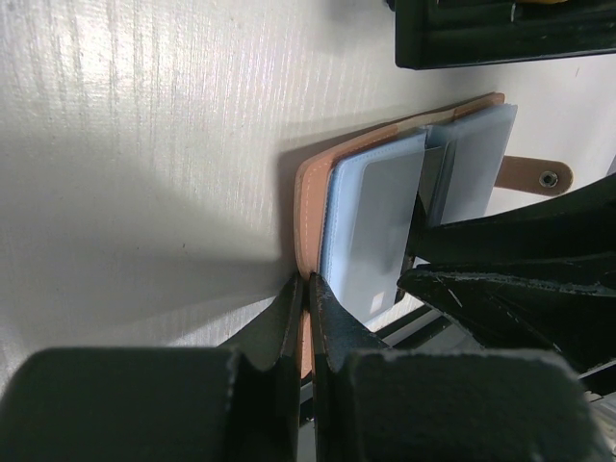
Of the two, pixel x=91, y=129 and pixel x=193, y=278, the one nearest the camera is pixel x=91, y=129.
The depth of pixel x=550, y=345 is 6.3 inches.
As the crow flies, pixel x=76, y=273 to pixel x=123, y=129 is 1.4 inches.
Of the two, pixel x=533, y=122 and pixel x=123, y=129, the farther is pixel x=533, y=122.
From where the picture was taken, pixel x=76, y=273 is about 3.6 inches away.
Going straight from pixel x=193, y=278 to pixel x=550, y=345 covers 5.9 inches.
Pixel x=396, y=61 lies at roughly 4.1 inches from the camera.
